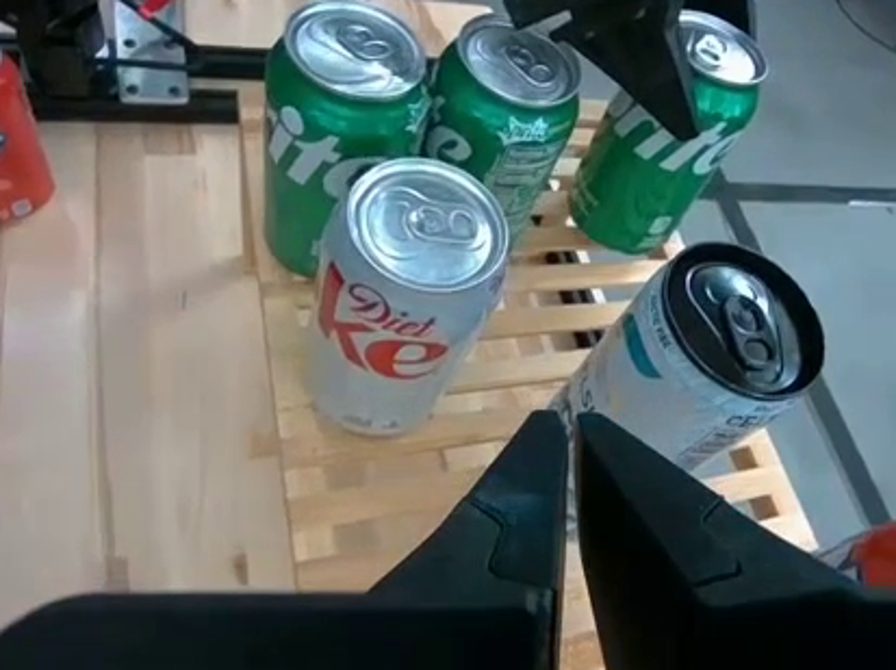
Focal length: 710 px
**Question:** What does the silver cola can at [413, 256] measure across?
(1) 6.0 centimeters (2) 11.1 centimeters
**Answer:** (1)

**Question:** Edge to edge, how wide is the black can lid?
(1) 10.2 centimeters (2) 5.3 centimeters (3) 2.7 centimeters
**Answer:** (2)

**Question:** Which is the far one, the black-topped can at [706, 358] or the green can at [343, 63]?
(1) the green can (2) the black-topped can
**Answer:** (1)

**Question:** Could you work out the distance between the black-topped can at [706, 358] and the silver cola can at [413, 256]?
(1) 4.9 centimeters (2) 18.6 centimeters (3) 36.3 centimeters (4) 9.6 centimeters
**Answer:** (4)

